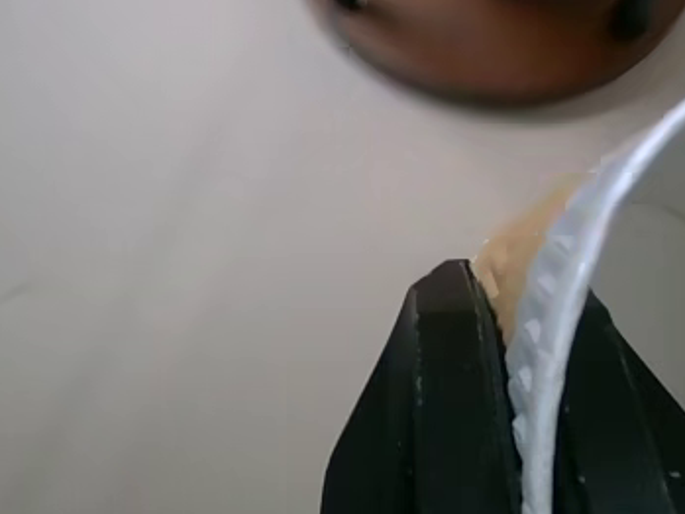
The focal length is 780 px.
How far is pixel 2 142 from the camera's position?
0.204m

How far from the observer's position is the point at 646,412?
64 mm

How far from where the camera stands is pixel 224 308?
0.629 ft

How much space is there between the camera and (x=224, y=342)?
191 millimetres

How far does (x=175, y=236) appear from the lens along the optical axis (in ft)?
0.642

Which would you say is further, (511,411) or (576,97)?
(576,97)

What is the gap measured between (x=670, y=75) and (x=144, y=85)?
0.136 metres

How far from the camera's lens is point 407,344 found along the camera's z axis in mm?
74

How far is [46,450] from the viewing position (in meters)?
0.190

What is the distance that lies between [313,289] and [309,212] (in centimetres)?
1.9

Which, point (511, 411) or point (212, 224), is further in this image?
point (212, 224)

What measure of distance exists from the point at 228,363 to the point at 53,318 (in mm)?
45

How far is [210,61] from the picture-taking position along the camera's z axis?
0.202 m

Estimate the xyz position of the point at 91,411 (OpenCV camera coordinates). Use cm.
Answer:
(-5.9, 3.6, 19.1)

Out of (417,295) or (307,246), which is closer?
(417,295)

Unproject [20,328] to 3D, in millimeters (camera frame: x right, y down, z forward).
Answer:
(-78, 17, 196)

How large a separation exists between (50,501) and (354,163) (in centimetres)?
10.7

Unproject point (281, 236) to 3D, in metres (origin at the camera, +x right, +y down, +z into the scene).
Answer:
(-0.015, -0.005, 0.193)

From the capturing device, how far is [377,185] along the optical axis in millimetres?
193

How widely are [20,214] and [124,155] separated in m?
0.030
